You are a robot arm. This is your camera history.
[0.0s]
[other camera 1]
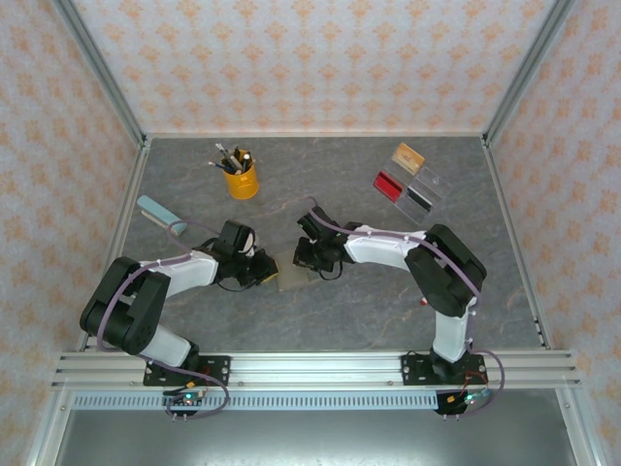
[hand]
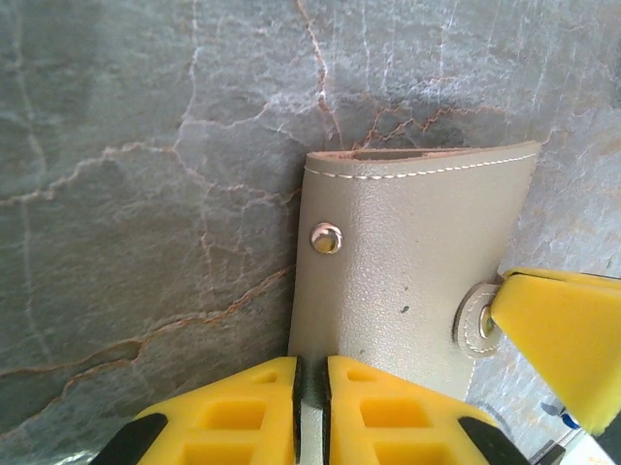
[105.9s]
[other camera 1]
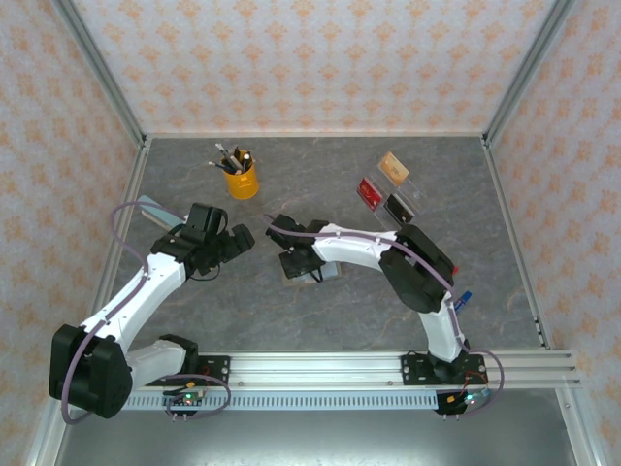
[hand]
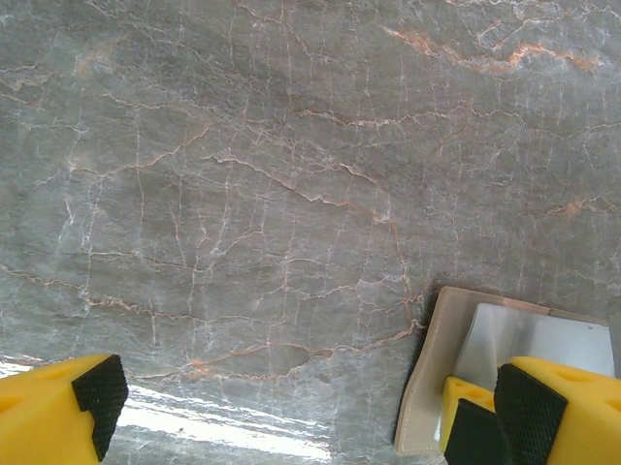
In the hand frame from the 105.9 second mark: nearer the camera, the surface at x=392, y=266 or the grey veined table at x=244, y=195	grey veined table at x=244, y=195
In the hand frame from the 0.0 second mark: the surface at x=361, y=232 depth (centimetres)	8
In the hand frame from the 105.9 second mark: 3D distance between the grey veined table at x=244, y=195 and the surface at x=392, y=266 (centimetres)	9
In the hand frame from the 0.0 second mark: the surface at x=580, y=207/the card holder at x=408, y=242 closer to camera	card holder at x=408, y=242
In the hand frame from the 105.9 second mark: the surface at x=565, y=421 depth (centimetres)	7
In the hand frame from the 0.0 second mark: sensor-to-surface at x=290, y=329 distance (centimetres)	9
